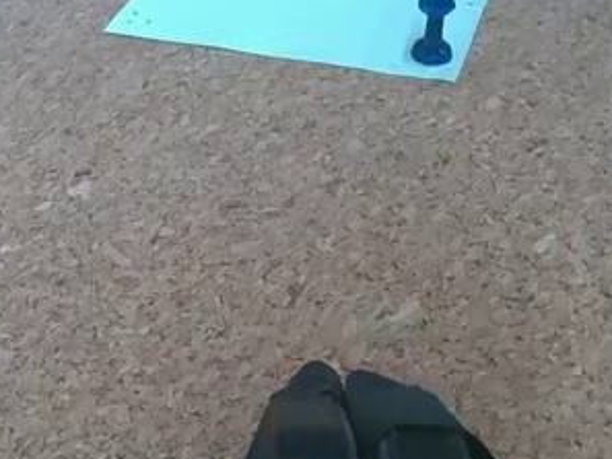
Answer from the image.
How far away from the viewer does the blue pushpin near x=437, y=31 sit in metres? About 0.161 m
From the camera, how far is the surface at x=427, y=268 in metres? About 0.124 m
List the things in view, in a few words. Cork board, light blue paper, blue pushpin, black gripper fingers
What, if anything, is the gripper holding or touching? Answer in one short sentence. The gripper doesn't appear to be holding or touching anything.
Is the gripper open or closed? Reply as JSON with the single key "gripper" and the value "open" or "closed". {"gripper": "closed"}
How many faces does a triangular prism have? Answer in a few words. Five faces
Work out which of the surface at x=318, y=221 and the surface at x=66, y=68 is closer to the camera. The surface at x=318, y=221
